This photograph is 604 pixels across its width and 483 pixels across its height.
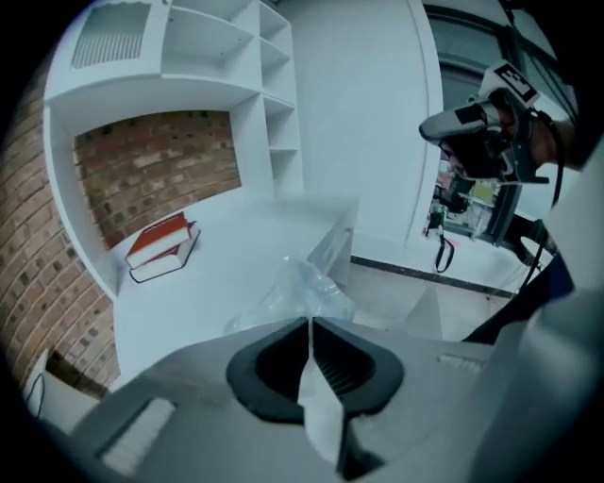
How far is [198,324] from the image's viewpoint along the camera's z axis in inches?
6.04

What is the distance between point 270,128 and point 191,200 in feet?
2.16

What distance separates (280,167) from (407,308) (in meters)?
1.37

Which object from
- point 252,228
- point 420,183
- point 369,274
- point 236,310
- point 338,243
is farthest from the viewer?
point 369,274

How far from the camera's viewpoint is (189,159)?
490 millimetres

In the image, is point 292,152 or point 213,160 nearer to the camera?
point 213,160

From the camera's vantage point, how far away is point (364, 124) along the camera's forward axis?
748 mm

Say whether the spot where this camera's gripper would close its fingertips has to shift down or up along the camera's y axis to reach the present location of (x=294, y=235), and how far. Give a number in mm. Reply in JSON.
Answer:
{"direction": "up", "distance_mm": 74}

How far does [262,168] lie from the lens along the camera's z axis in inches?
25.06

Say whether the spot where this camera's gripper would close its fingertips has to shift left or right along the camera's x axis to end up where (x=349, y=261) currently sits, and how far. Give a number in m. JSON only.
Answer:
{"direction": "right", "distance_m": 0.313}

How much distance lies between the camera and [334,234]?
428mm

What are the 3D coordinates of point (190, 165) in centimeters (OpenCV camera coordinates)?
(-53.3, -36.2, 50.4)

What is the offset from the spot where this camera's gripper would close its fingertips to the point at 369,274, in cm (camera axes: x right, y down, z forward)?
(56.2, 21.9, 108.5)

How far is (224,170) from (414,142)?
1173mm

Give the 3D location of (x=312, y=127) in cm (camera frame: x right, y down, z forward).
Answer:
(5.5, -86.9, 89.4)

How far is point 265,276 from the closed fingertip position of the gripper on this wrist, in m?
0.15

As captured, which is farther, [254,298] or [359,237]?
[359,237]

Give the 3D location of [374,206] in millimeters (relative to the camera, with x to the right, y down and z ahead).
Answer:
(522, -286, 1005)

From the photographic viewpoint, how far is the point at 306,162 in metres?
1.07

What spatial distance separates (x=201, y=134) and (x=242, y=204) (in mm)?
417

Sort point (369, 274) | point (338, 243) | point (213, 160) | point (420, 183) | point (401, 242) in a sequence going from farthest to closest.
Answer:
point (369, 274), point (401, 242), point (420, 183), point (213, 160), point (338, 243)

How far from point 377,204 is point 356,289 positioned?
2.256 feet

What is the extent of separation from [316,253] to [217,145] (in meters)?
0.76

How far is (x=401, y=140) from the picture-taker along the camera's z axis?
69.9cm

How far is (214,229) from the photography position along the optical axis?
401 millimetres

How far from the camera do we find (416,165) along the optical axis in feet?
2.41
